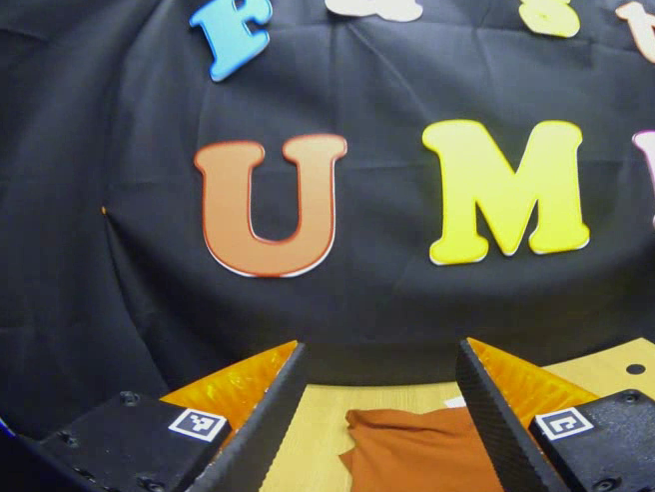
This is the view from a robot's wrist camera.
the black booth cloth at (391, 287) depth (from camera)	0.536 m
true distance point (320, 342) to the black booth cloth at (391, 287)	0.182 m
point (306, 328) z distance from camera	0.575 m
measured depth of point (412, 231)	0.518 m
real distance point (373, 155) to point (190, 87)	0.427 m
